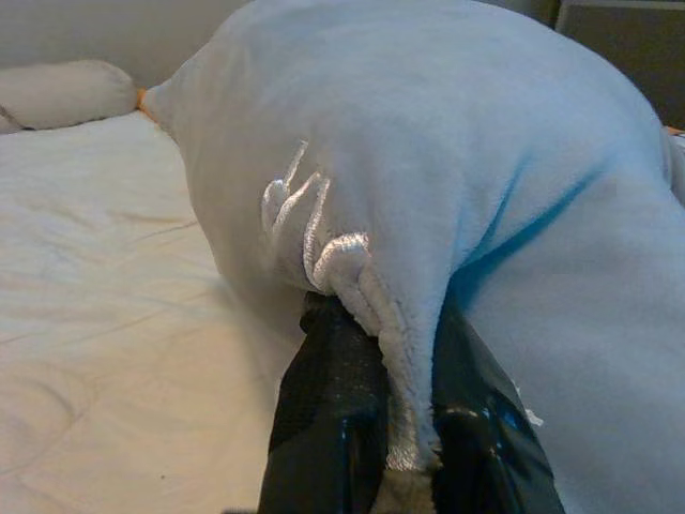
Relative to the camera, the spot at pixel (367, 367) sits at a depth of 62 mm.
Looking through the camera, the spot at pixel (405, 346) is about 63 mm away.
The range from the camera to the spot at pixel (383, 209) is 76 mm.
Along the camera's viewing axis, the spot at pixel (330, 110) is 102 mm out.
The spot at pixel (434, 43) is at a depth of 128 mm.
In the real scene, the spot at pixel (405, 346) and the spot at pixel (434, 43) are separated by 103 mm, point to point.
Measured from the camera, the spot at pixel (341, 183) is 83 mm away.
The distance between the lens and the spot at pixel (511, 280) is 101 mm.
